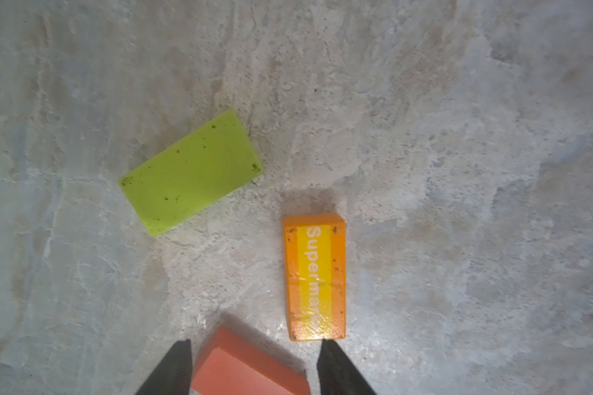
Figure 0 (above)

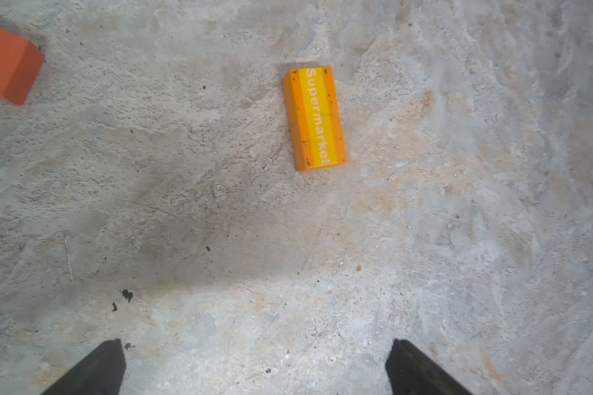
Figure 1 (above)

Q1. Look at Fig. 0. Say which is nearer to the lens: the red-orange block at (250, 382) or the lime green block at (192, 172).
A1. the lime green block

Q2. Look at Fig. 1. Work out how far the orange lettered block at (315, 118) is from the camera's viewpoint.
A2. 17.2 cm

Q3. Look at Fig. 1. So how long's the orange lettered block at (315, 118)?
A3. 5.8 cm

